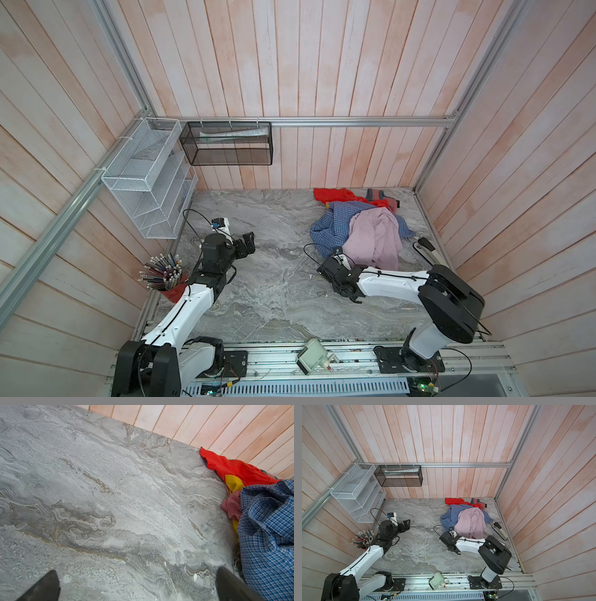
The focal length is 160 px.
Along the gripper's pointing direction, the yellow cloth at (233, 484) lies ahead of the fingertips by 33.3 centimeters.
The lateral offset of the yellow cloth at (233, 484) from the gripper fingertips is 27.5 centimeters right.
